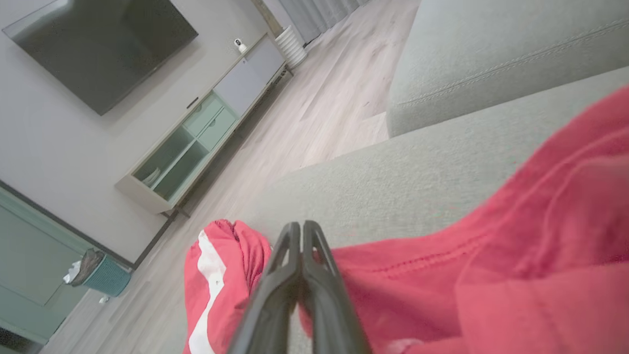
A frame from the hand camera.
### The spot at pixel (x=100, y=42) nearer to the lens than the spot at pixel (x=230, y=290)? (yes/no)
no

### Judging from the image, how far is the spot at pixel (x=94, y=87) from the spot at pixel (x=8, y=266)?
Estimated: 1.61 m.

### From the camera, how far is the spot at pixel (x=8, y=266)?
The spot at pixel (x=8, y=266) sits about 1.94 m away.

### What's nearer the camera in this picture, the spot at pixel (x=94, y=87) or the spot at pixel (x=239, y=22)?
It looks like the spot at pixel (x=94, y=87) is nearer.

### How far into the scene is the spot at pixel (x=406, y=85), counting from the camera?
It's 0.52 m away.

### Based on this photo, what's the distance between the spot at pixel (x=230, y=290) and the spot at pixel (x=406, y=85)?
Close to 0.45 m.

